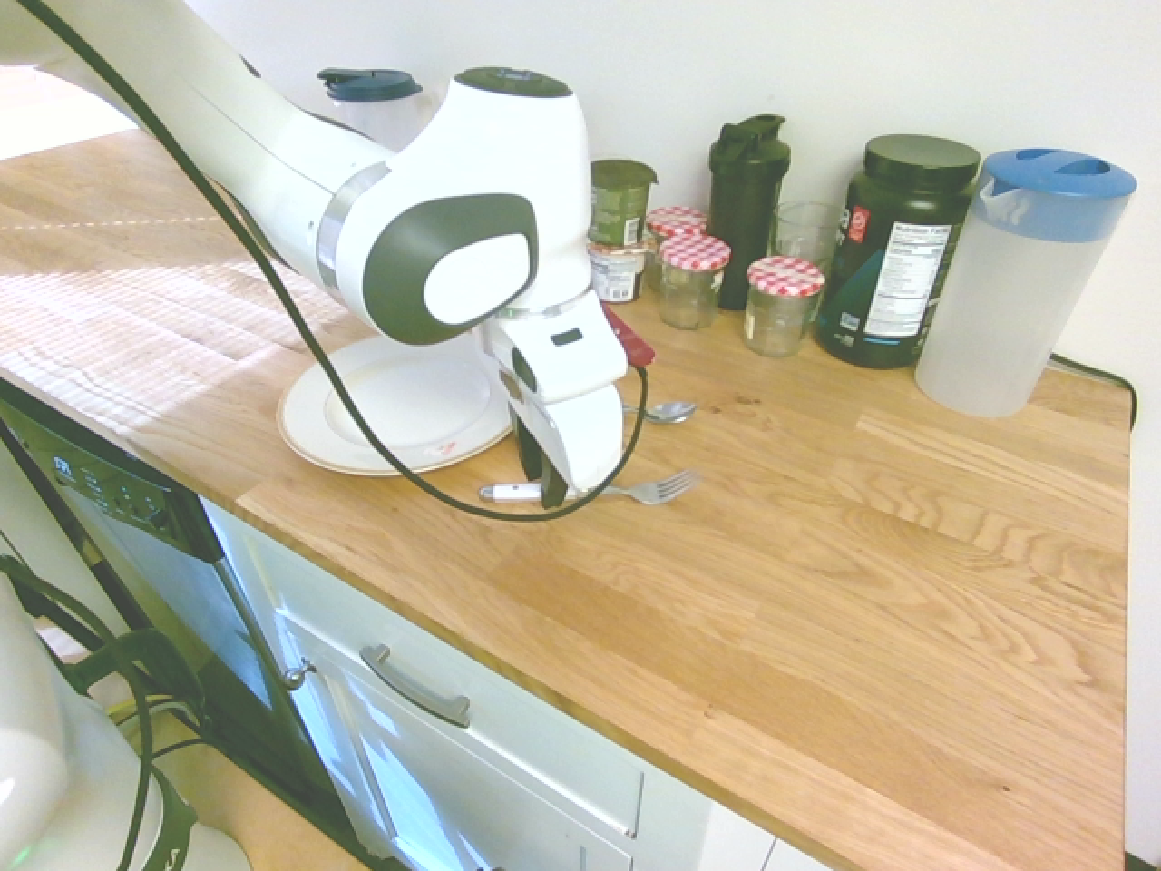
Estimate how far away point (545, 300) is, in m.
0.46
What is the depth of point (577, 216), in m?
0.44
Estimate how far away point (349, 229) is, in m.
0.37
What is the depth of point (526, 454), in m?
0.63
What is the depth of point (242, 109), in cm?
38.0
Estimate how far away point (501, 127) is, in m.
0.39
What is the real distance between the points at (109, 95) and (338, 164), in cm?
10.7
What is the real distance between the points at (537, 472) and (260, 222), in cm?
31.2
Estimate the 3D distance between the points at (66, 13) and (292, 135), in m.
0.18
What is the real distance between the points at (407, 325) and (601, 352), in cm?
13.3
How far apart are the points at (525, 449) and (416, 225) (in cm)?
28.8
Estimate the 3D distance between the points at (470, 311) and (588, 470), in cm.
14.8
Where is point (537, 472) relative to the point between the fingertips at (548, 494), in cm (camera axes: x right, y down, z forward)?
-1.0, -1.9, 0.8
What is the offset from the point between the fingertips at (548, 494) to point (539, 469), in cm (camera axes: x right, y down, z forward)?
-0.8, -2.2, 0.7
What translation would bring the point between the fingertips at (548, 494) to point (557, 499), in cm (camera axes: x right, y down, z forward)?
0.9, 0.1, -4.1
